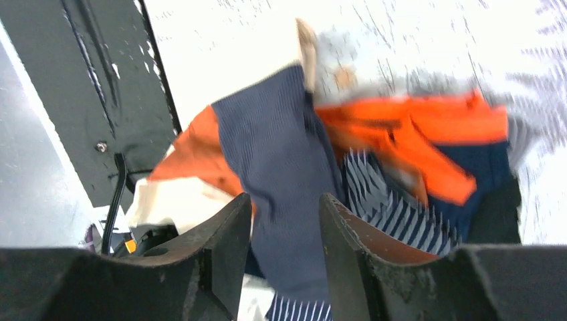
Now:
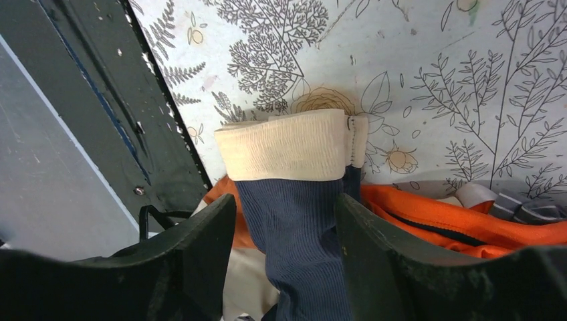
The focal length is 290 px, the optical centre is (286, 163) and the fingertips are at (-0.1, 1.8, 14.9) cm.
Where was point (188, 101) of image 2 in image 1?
[169, 38]
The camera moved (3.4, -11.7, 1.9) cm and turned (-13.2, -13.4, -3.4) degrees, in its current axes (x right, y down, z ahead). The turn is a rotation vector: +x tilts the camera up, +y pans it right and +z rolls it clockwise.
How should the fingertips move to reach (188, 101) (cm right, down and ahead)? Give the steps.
Match in image 1: (169, 38)
Lens distortion: small
Corrected for the turn = (169, 38) rotated by (13.2, 13.4, 3.4) degrees = (242, -45)
Disparity in y = -45 - 101 = -146 px
Pixels from centre = -45 - 163 = -208 px
Depth = (focal length * move down - pixels from centre * move ahead) / disparity = (290 * (-11.7) - (-208) * 1.9) / (-146) = (-3393 - (-395.2)) / (-146) = -2997.8 / (-146) = 20.5 cm
Right of the camera = (x - centre x) * depth / focal length = (188 - 286) * 20.5 / 290 = -6.9 cm
Down from the camera = (y - centre y) * depth / focal length = (101 - 163) * 20.5 / 290 = -4.4 cm
From the fingertips = (right, down, depth) - fingertips = (-6.9, -4.4, 20.5) - (-0.1, 1.8, 14.9) = (-6.8, -6.2, 5.6) cm
Is that point where the fingertips would close? no
